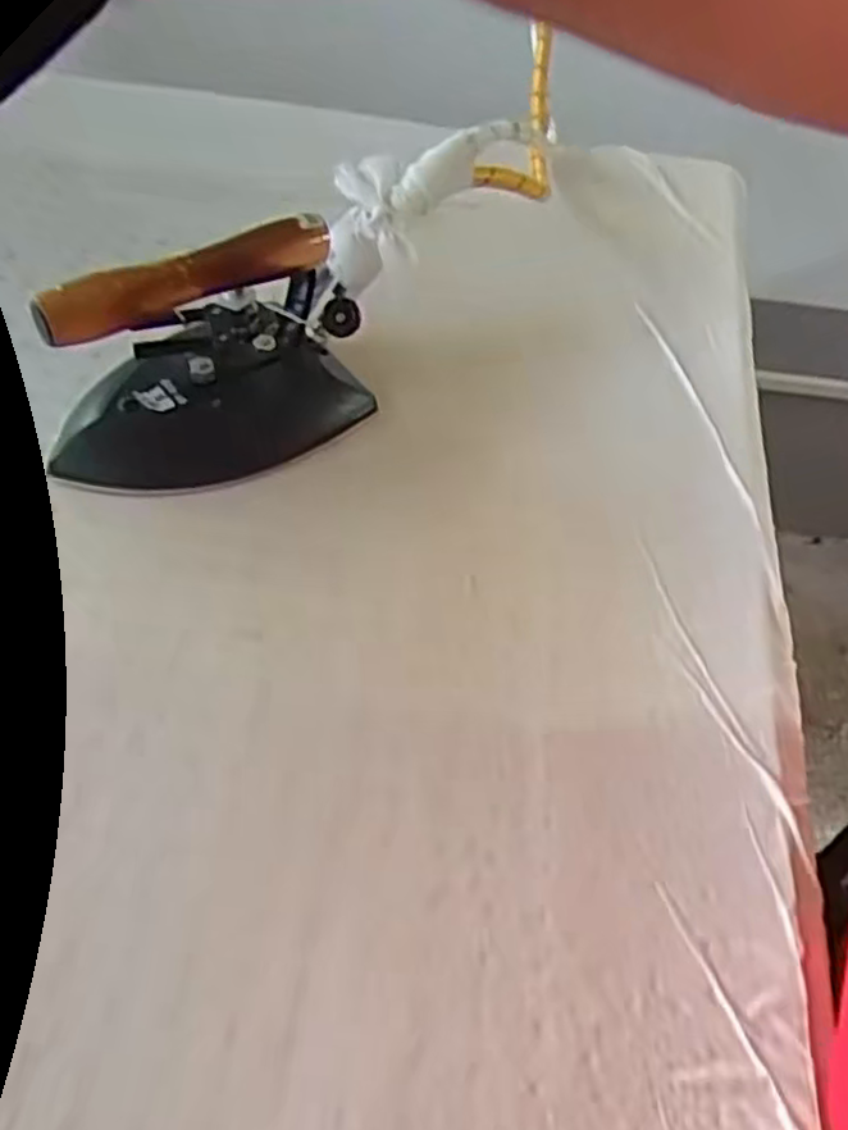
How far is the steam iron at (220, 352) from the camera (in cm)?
53.0
